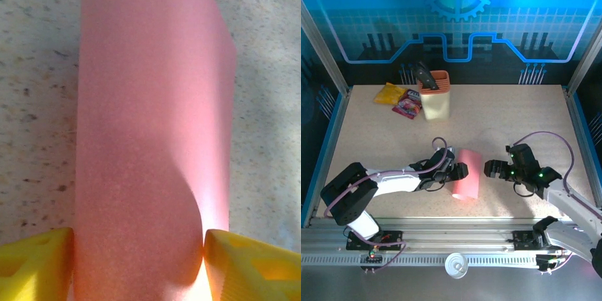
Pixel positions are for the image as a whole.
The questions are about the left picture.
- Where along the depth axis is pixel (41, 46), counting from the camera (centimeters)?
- approximately 11.9 cm
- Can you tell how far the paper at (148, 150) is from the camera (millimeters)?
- approximately 82 mm
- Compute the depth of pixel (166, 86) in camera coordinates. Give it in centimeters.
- approximately 8.4 cm
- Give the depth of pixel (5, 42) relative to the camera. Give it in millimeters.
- approximately 109 mm
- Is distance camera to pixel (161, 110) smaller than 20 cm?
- yes
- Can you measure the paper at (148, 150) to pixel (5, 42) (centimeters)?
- approximately 8.5 cm
